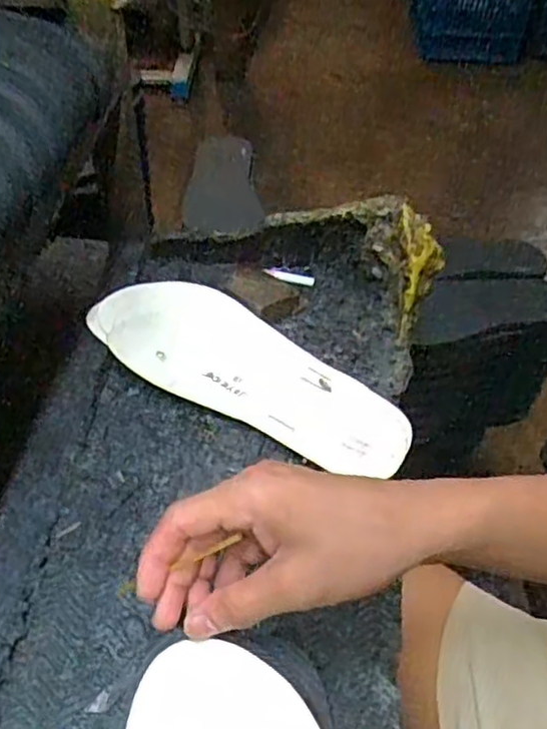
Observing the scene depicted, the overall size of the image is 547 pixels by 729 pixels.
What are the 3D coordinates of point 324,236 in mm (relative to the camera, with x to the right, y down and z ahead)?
(48, -121, 635)

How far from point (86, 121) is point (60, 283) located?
168 millimetres

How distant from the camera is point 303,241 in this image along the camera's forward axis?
0.644 metres

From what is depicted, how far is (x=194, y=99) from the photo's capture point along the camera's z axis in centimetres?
54.2

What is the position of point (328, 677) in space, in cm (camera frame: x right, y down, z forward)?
(3.3, 19.1, 40.6)

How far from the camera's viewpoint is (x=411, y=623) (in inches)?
21.04

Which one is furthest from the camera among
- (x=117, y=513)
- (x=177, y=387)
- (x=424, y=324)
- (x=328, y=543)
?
(x=424, y=324)

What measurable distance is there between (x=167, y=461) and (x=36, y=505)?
10.1 centimetres

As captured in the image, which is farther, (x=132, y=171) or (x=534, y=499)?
(x=132, y=171)

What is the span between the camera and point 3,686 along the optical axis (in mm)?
391

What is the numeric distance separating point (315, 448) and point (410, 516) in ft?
0.660

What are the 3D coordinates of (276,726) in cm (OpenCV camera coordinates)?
(0.1, 17.8, 32.5)

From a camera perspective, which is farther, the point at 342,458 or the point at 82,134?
the point at 82,134

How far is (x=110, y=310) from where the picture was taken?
601 millimetres

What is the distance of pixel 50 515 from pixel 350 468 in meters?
0.226

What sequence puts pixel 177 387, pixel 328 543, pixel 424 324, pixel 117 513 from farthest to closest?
pixel 424 324, pixel 177 387, pixel 117 513, pixel 328 543

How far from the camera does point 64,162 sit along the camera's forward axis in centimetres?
60.1

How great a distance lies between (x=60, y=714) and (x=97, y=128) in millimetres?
457

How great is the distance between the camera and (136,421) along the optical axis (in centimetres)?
54.6

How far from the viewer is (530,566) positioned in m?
0.347

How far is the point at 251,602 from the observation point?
12.59 inches

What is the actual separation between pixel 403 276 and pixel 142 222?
25.7 cm

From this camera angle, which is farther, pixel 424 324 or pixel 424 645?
pixel 424 324
